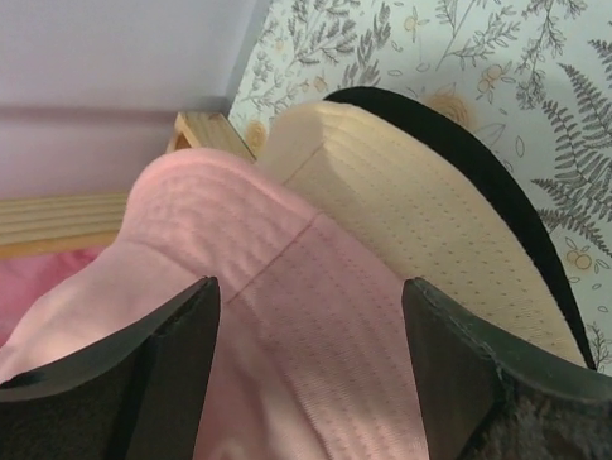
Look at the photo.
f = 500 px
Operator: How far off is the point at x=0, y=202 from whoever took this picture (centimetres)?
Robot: 35.5
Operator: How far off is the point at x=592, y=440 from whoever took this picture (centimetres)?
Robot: 5.0
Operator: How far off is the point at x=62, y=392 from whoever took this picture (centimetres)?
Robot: 6.4
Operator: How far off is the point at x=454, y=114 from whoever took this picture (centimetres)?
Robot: 32.7
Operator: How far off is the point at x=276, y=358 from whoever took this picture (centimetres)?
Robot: 15.6
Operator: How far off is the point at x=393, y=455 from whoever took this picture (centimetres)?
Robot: 14.7
